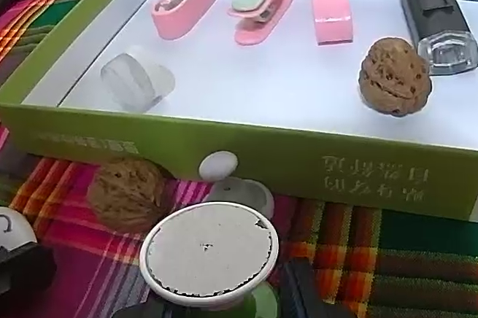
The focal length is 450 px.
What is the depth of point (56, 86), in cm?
22.6
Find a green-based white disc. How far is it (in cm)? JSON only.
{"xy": [211, 264], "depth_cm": 10.3}
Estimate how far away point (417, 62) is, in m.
0.15
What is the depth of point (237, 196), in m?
0.15
